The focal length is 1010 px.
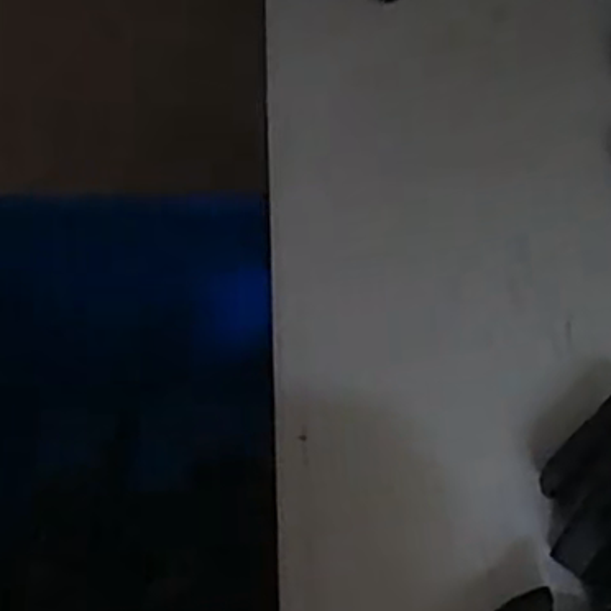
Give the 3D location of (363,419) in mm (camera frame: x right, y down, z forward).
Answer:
(27, 52, 455)

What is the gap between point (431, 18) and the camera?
0.73 meters

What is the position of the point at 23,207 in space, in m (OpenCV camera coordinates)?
(-0.281, -0.098, 1.030)

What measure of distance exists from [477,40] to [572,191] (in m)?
0.18

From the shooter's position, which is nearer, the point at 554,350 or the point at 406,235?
the point at 554,350

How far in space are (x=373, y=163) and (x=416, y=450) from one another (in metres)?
0.22

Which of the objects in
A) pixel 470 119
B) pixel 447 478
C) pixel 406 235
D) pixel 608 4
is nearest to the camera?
pixel 447 478

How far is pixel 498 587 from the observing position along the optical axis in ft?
1.31

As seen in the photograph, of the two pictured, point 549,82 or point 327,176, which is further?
point 549,82

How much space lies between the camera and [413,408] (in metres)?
0.46

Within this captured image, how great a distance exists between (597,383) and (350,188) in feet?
0.62

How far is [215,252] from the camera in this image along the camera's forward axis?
3.401 feet

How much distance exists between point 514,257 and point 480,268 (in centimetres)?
2.0

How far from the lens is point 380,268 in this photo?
52.7cm

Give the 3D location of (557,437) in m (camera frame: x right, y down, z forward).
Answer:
(0.111, 0.058, 0.435)

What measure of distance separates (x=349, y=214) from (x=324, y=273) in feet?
0.17

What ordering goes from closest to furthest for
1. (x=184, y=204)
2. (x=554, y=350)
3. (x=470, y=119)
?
(x=554, y=350) < (x=470, y=119) < (x=184, y=204)

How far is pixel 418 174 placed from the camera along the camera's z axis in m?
0.59

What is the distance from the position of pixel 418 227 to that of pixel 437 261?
31 mm

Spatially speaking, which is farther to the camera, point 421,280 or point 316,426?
point 421,280

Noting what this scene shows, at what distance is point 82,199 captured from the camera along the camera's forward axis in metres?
1.02

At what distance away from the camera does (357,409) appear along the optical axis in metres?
0.46

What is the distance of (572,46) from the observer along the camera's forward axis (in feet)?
2.21
